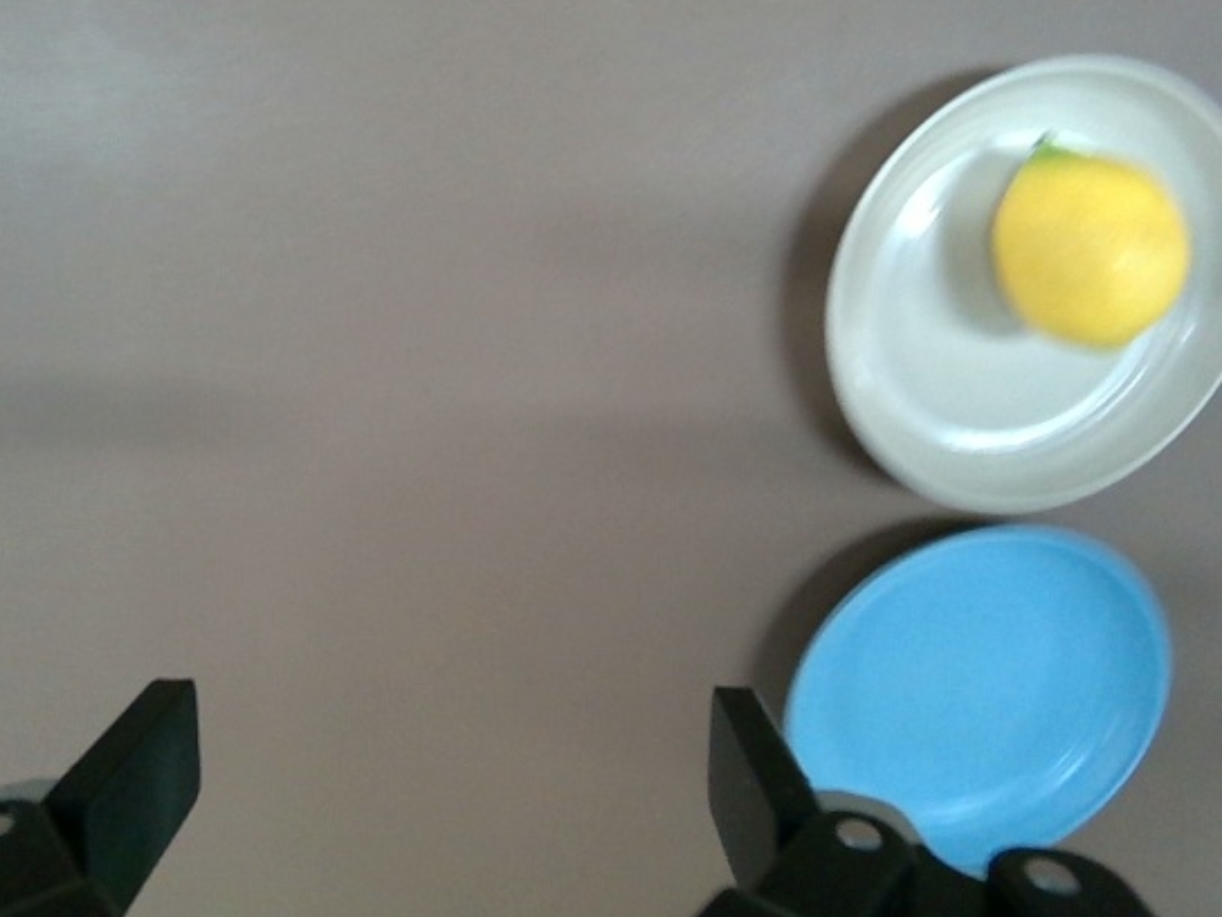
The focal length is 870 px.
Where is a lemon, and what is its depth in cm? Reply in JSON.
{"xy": [1090, 232], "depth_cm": 33.5}
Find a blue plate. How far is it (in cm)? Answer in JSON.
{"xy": [980, 691], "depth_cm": 44.7}
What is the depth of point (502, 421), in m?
0.400
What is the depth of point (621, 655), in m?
0.436
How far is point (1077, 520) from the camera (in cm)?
43.5
